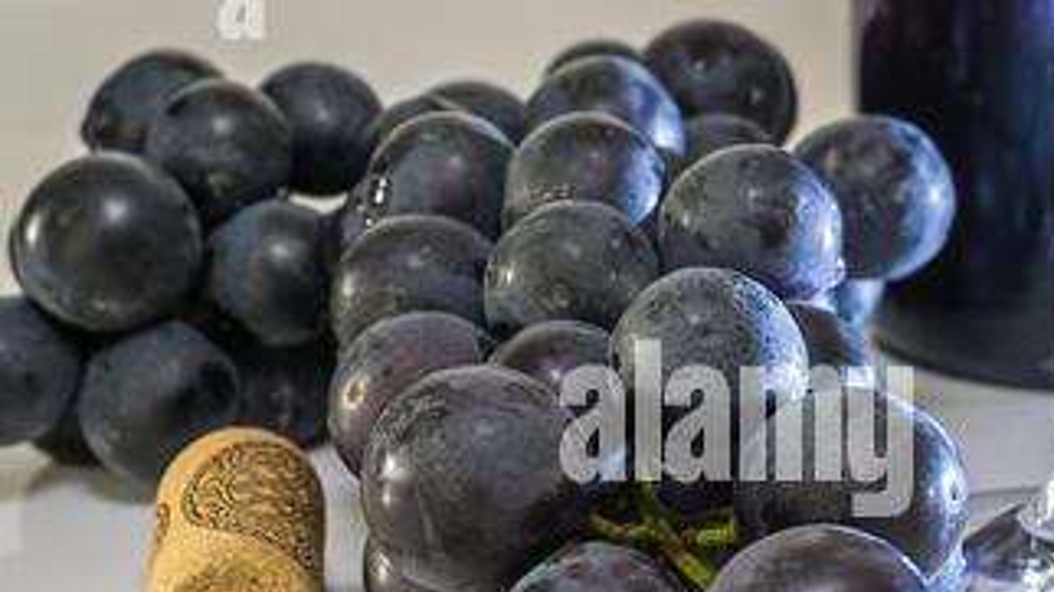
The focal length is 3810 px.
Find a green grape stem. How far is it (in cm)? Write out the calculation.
Position in the image: (669, 534)
Opposite edges: (594, 515), (728, 544)
Size in pixels = sqrt((728 - 594)^2 + (544 - 515)^2) = 137 px
Real size ≈ 1.5 cm
Depth = focal length * real size / size in pixels = 3810 * 1.5 / 137 = 41.7 cm
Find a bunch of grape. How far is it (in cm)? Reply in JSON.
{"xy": [662, 547], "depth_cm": 41.5}
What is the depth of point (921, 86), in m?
0.560
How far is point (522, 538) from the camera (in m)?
0.407
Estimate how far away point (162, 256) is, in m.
0.518
